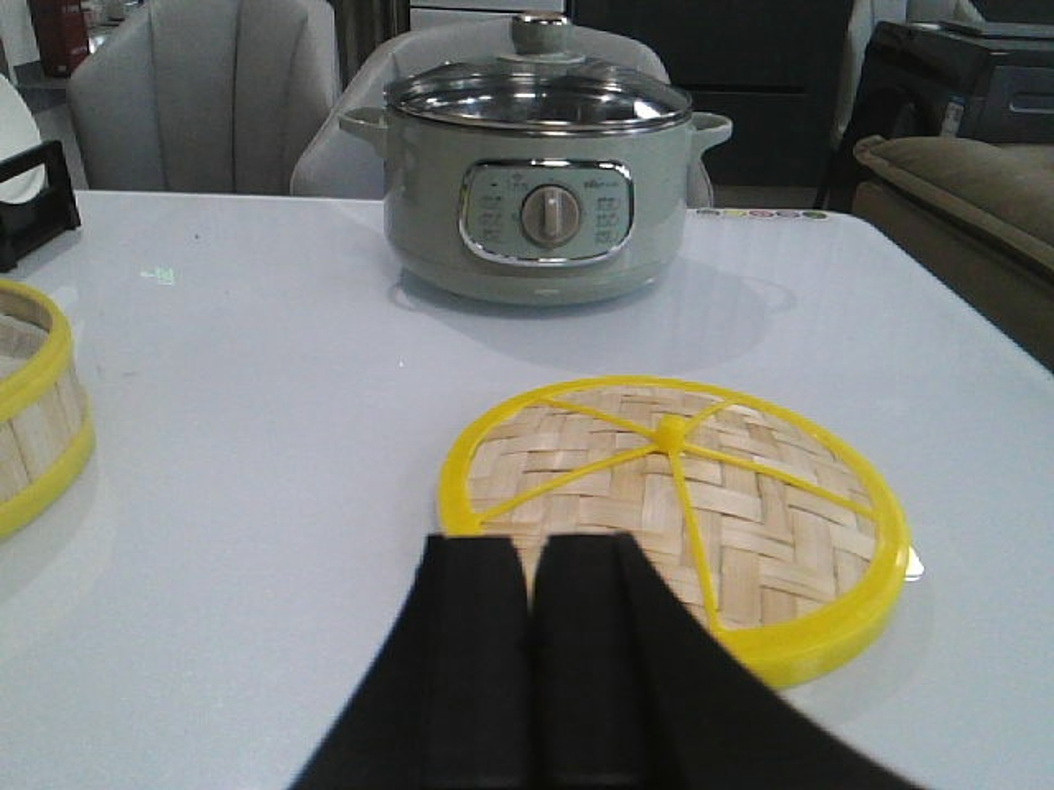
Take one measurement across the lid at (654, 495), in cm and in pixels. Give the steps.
Physical size ≈ 21.5 cm
Edges: (475, 422), (898, 596)
Size in the image = sqrt((898 - 475)^2 + (596 - 422)^2) = 457 px
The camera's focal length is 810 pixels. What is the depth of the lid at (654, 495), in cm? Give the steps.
Depth = focal length * physical size / size in the image = 810 * 21.5 / 457 = 38.1 cm
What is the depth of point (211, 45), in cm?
140.0
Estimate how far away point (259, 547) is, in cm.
37.3
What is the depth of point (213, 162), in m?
1.460
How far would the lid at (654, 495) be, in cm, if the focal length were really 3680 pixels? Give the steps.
Depth = focal length * physical size / size in the image = 3680 * 21.5 / 457 = 173.1 cm
